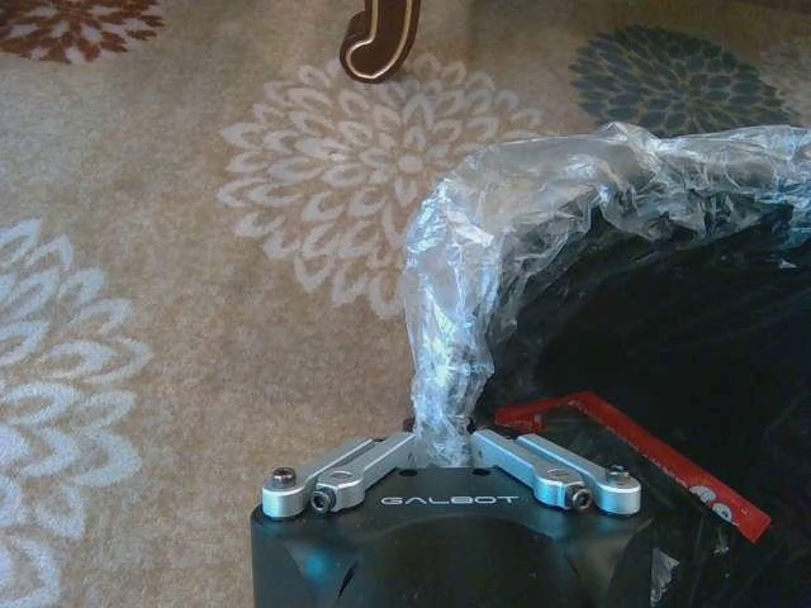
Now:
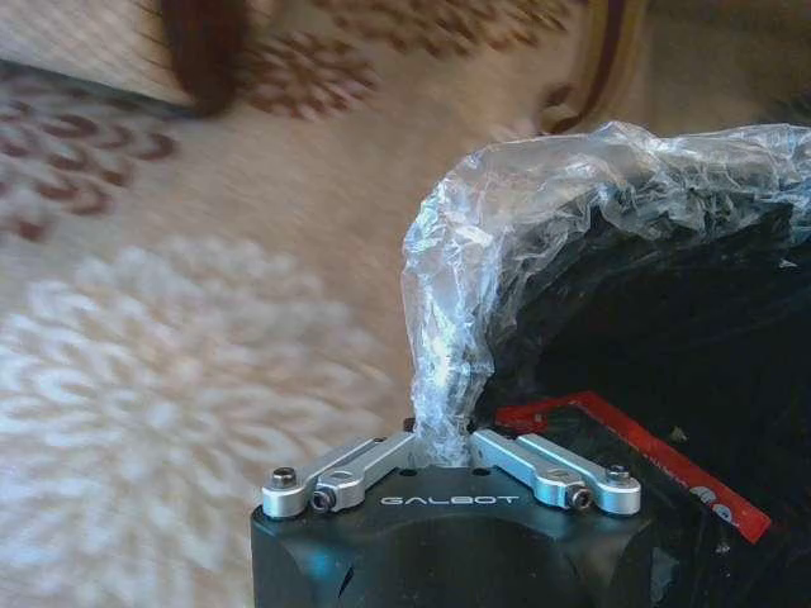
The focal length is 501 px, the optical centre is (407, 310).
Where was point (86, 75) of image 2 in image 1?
out of view
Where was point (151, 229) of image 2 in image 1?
out of view
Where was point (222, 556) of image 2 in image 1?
out of view
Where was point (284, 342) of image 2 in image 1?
[21, 320]
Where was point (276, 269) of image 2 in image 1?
[18, 236]
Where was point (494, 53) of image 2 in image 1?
out of view
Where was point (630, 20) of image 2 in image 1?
out of view
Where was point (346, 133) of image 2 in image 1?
[120, 78]
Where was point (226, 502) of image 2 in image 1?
out of view
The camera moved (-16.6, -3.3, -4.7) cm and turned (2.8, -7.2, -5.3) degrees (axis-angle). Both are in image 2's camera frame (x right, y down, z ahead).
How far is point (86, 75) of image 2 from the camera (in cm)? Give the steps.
Match in image 1: out of view, so can't triangulate
Estimated depth: about 63.1 cm
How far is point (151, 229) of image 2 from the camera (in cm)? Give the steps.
Match in image 1: out of view, so can't triangulate
Estimated depth: about 61.7 cm
